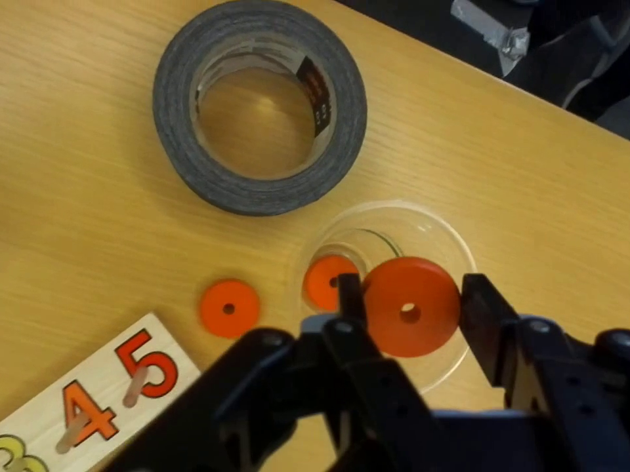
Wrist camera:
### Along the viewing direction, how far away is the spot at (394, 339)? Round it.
17 centimeters.

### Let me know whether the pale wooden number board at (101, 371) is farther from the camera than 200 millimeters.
Yes.

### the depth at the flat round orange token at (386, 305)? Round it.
17 centimeters.

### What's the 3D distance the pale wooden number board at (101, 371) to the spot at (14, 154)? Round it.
14 centimeters.

